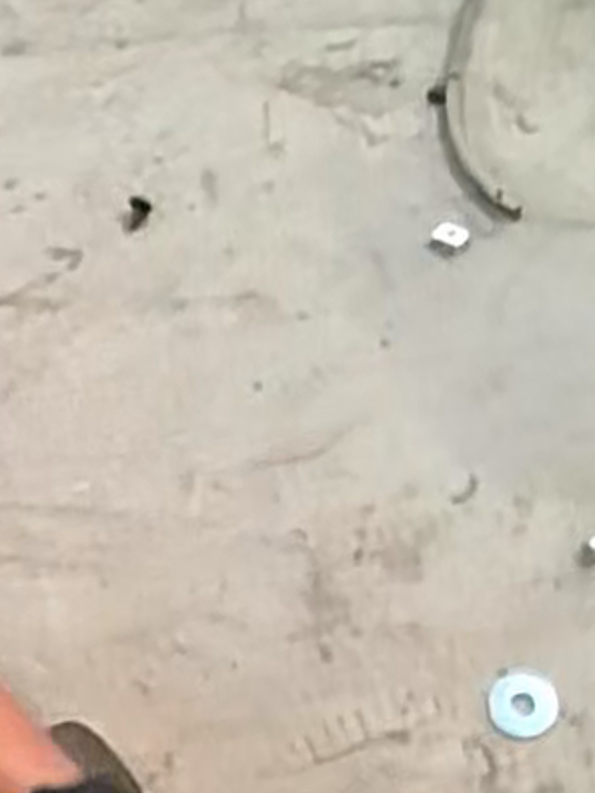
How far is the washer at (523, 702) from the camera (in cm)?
58.7
